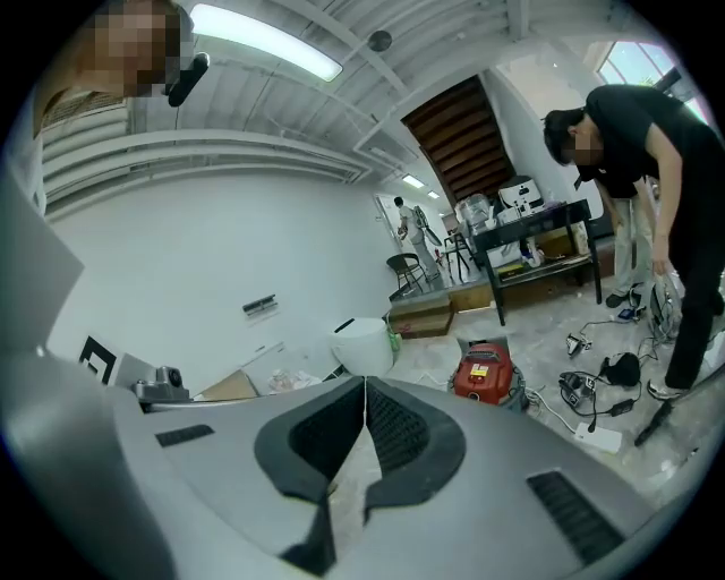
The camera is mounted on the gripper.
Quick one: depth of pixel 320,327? 1.76 metres
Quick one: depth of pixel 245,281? 1.33 metres
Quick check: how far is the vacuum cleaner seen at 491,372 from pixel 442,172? 3.36 metres
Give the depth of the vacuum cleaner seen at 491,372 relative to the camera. 0.51 metres
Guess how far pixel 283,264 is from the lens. 1.64 metres
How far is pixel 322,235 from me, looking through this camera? 2.11 metres
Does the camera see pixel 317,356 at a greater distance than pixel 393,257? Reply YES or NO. NO
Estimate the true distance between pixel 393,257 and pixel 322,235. 1.14 metres
